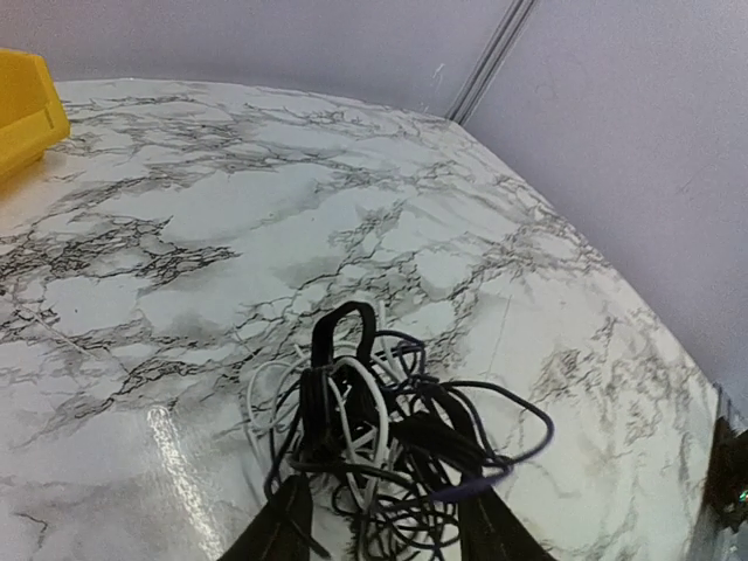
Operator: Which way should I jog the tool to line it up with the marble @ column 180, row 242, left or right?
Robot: Left.
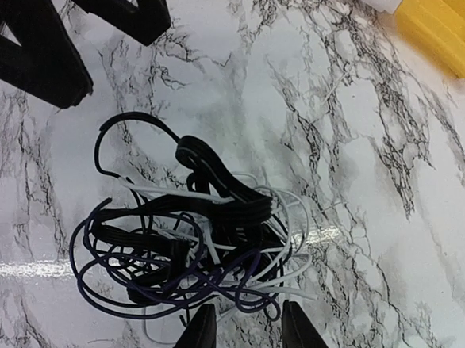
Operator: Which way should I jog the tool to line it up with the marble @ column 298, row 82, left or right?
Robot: Right.
